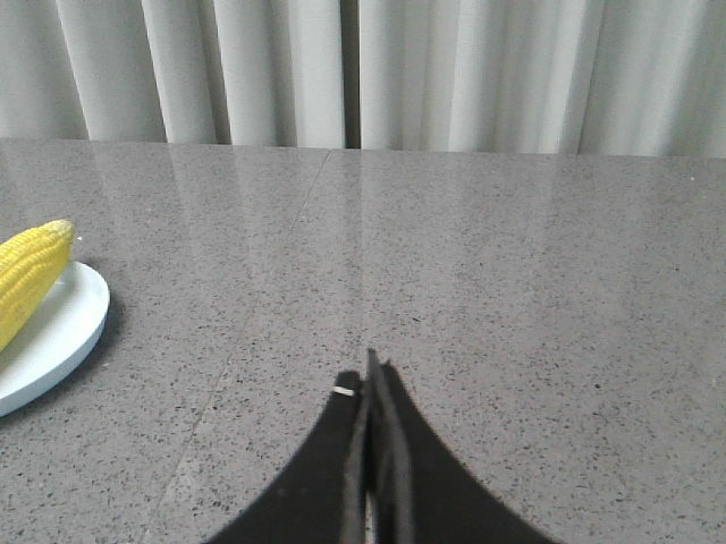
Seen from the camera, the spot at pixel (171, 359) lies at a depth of 37 cm.
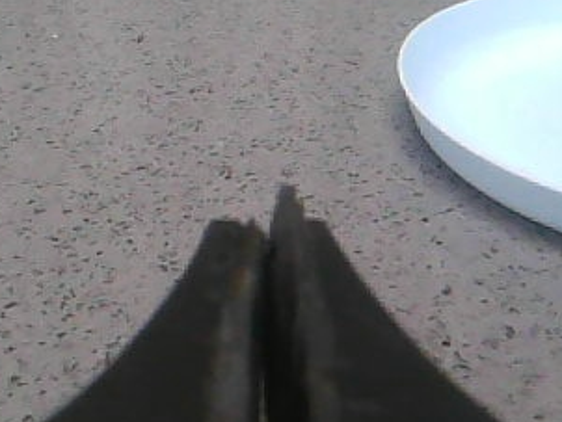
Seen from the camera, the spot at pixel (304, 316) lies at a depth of 9 cm.
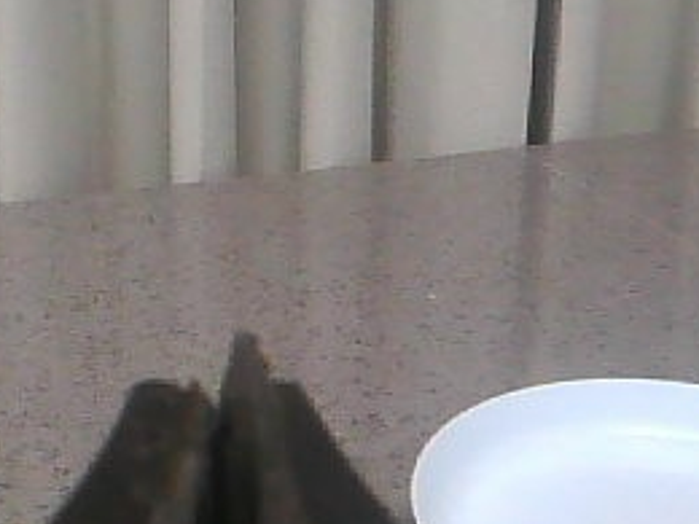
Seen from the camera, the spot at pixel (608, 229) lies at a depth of 74 cm.
